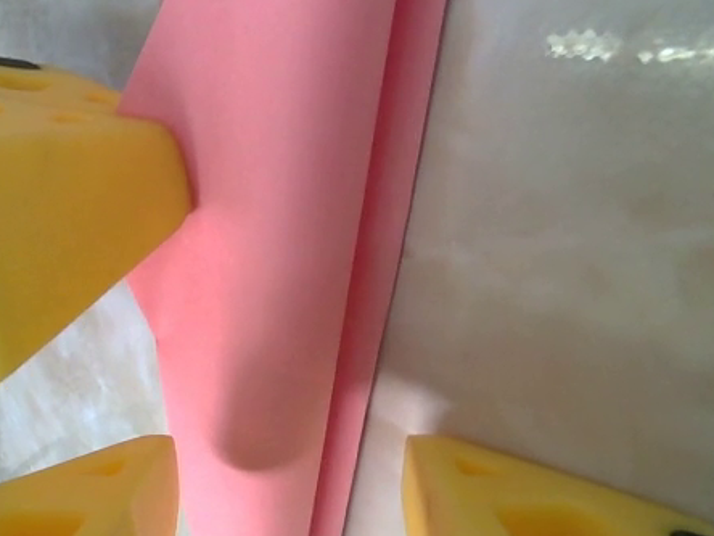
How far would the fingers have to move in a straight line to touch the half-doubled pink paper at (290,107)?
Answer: around 5.2 centimeters
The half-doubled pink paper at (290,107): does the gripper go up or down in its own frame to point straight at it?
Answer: up
